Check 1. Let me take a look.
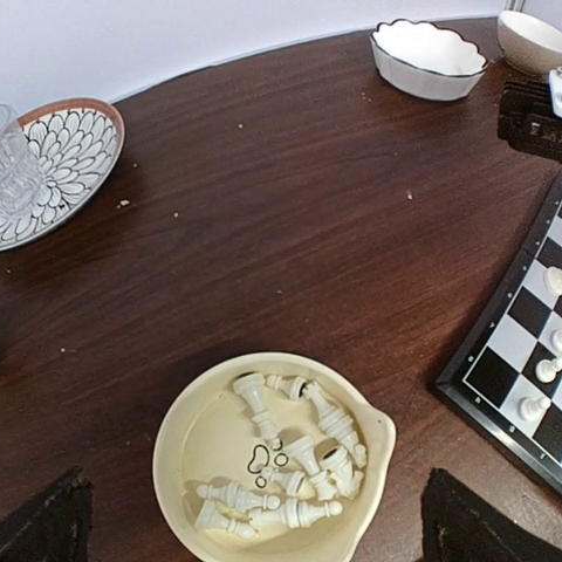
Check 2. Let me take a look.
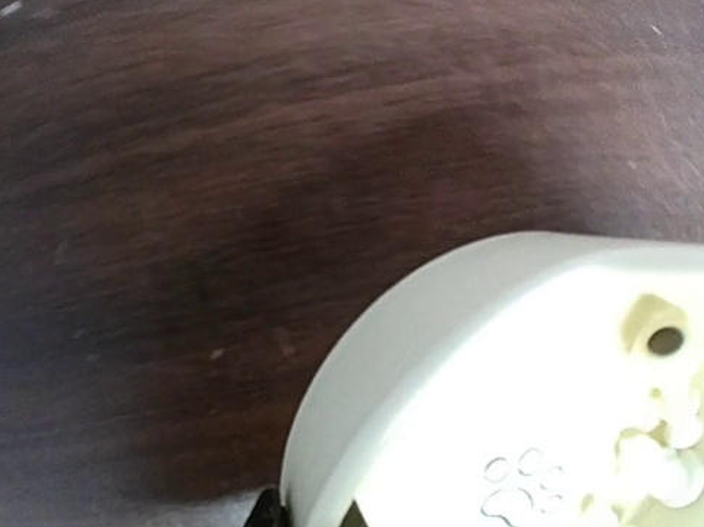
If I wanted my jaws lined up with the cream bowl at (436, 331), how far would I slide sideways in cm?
right: 1.9 centimeters
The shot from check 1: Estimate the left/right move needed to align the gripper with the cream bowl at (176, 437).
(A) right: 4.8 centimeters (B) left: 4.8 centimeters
B
